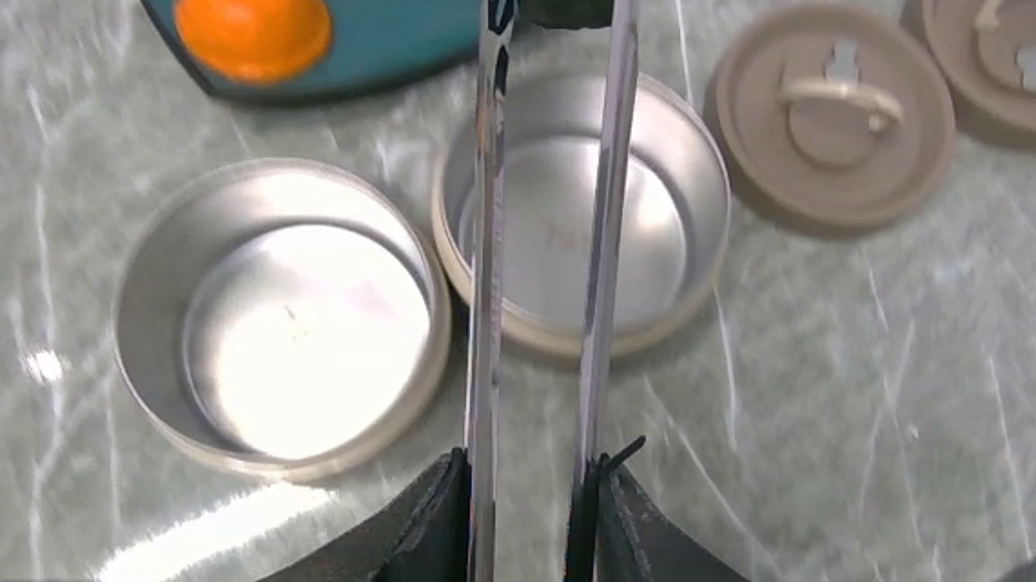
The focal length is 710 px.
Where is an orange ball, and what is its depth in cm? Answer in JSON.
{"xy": [251, 19], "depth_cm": 28.5}
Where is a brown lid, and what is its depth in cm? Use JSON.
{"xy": [828, 106], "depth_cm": 32.6}
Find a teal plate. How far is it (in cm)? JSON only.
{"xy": [401, 2], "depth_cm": 32.3}
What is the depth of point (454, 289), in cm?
28.9
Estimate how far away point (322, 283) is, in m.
0.30
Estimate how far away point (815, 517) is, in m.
0.30
